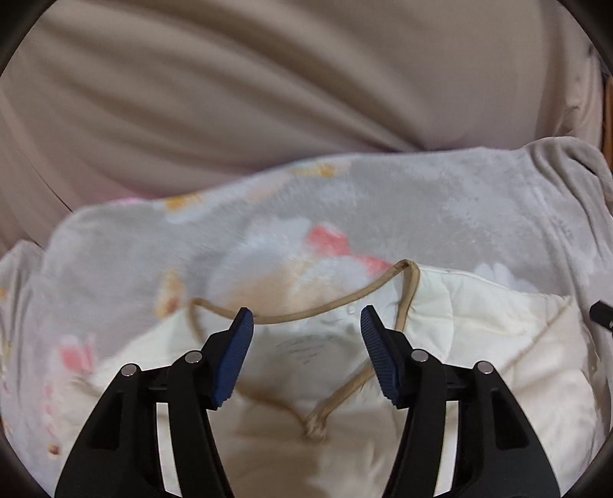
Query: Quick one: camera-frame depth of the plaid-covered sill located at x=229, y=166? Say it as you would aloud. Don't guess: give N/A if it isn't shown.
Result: N/A
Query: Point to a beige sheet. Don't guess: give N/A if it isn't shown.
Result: x=237, y=96
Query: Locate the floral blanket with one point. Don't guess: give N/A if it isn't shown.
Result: x=421, y=199
